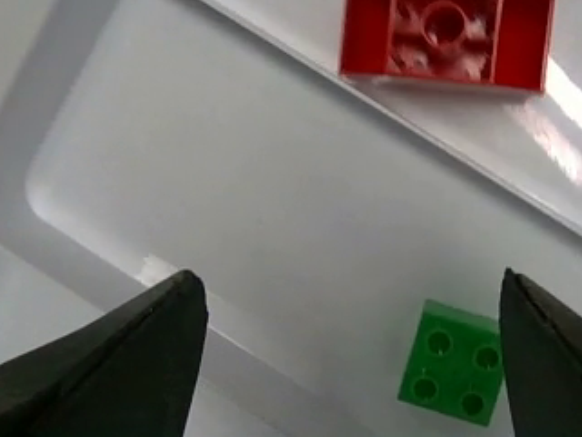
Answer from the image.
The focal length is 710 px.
From where the picture was taken, the surface at (258, 376) is about 0.26 m away.
Measured point to point, the surface at (211, 291) and the surface at (417, 35) are 0.12 m apart.
Measured from the camera, the surface at (417, 35) is 0.20 m away.
